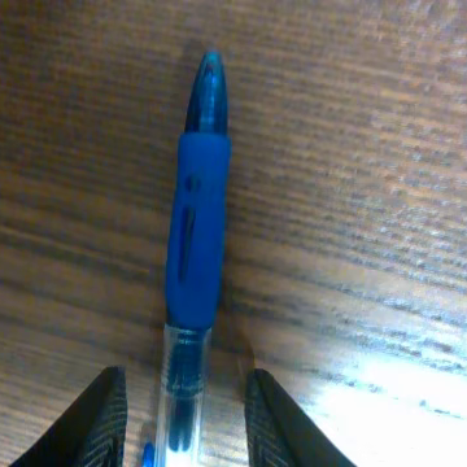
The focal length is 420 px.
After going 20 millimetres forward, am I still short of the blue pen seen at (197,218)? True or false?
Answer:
False.
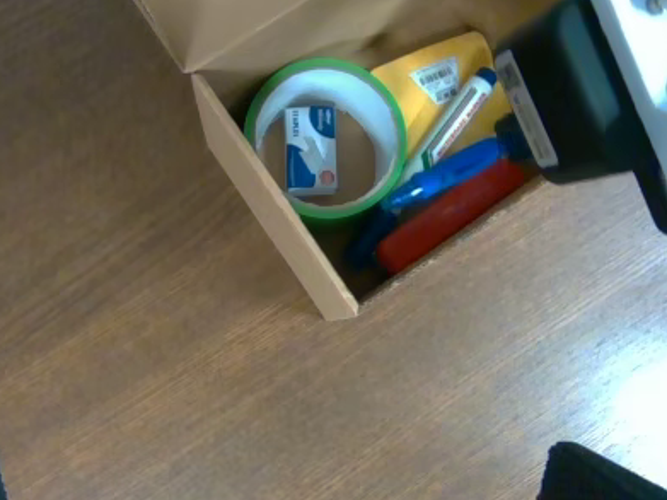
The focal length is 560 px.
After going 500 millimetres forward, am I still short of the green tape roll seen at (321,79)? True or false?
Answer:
False.
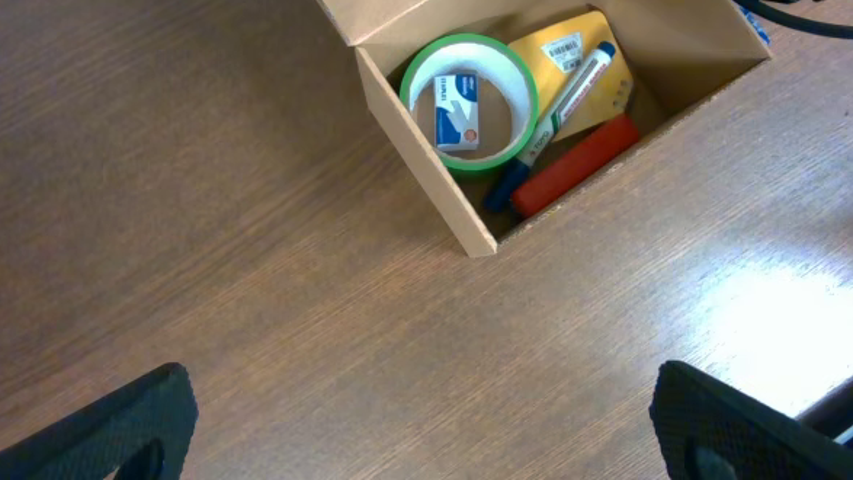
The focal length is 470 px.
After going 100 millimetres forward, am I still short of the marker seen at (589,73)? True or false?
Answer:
True.
